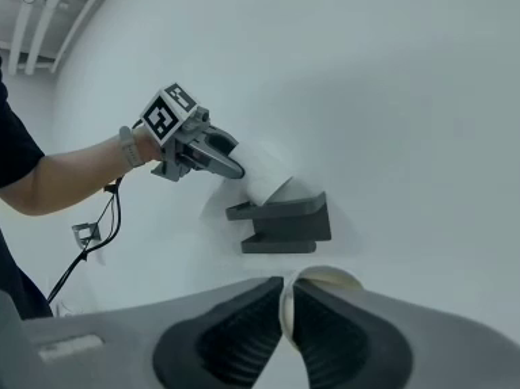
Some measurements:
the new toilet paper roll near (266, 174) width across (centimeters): 6.9
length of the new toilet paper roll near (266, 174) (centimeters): 10.4
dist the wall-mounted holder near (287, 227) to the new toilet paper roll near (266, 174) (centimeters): 14.2
